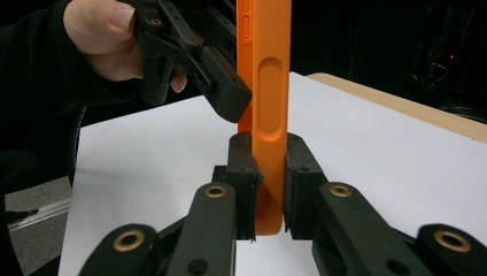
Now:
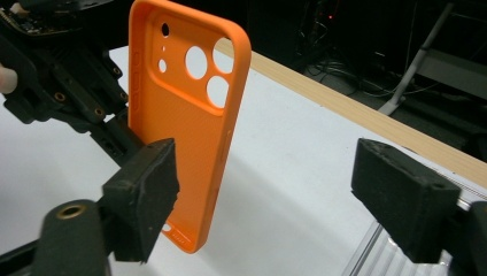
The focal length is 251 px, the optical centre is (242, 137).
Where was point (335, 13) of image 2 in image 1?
[458, 52]
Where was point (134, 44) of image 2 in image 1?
moved
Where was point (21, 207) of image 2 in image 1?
[154, 210]
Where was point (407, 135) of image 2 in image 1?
out of view
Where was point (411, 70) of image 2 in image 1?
out of view
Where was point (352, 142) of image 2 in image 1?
out of view
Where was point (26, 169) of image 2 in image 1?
[161, 179]
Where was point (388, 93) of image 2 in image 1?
out of view
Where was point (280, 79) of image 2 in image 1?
[405, 112]
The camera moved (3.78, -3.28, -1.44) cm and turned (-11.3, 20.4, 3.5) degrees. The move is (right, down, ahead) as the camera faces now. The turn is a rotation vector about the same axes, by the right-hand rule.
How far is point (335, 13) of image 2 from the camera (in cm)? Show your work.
Match in image 1: (458, 52)
Lens distortion: small
With the camera's turn undone = (458, 52) rotated by (11.3, -20.4, -3.5) degrees = (340, 7)
Disparity in y = 7 - 13 = -6 px, too small to triangulate
Estimated depth ≈ 186.4 cm
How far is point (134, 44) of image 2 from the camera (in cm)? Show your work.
Match in image 1: it moved, so can't triangulate
Estimated depth ≈ 14.2 cm
